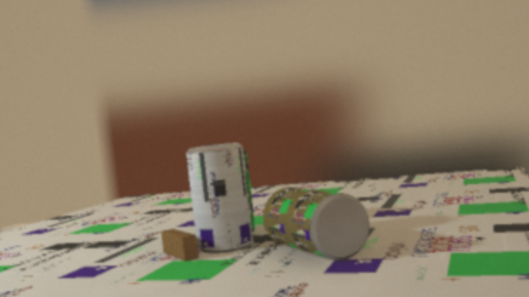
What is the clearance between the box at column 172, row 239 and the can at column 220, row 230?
0.015m.
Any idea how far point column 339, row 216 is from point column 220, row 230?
0.157m.
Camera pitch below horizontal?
2 deg.
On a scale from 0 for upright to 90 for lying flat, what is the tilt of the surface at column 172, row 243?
1 deg.
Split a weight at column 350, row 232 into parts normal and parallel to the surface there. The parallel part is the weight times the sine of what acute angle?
90 deg.
